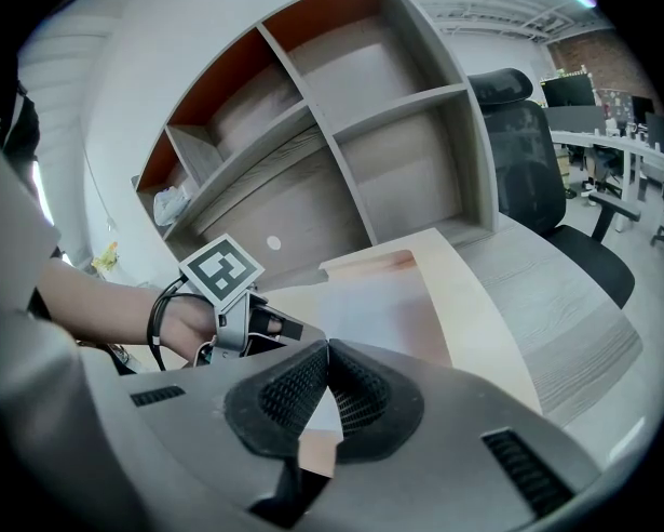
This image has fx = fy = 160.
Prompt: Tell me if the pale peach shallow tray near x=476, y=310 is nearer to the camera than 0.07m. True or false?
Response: False.

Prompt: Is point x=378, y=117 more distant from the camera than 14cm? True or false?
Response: True.

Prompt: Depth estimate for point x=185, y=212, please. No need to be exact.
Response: Point x=185, y=212 appears at a camera distance of 34cm.

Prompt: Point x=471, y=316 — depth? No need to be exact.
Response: In camera coordinates, point x=471, y=316 has a depth of 12cm.

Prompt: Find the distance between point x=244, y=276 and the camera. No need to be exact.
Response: The estimated depth of point x=244, y=276 from the camera is 15cm.

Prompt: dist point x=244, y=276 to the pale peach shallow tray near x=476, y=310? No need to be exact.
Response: The distance from point x=244, y=276 to the pale peach shallow tray near x=476, y=310 is 22cm.

